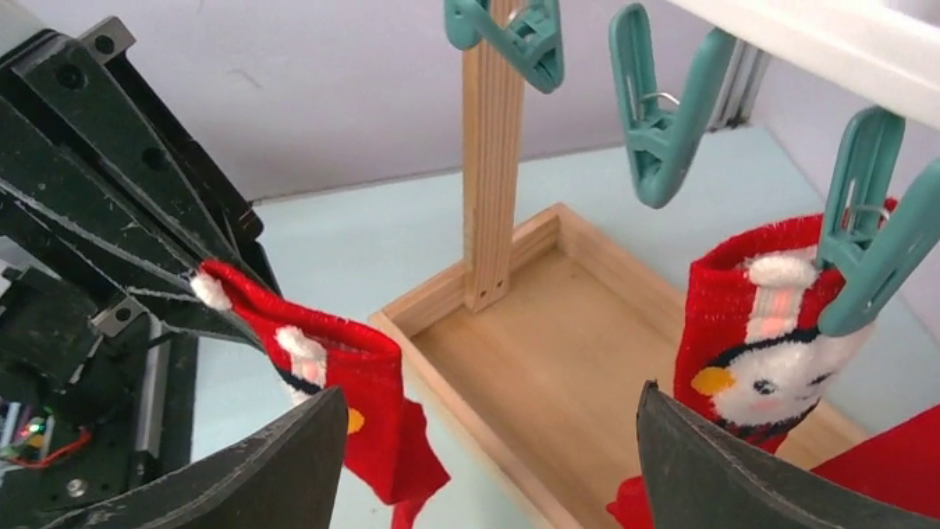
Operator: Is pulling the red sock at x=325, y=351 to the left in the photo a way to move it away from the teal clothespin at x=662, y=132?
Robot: yes
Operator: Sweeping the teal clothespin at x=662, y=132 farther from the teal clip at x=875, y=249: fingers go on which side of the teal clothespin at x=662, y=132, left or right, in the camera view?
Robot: right
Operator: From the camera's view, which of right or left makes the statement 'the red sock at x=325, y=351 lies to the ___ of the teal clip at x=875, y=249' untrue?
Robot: right
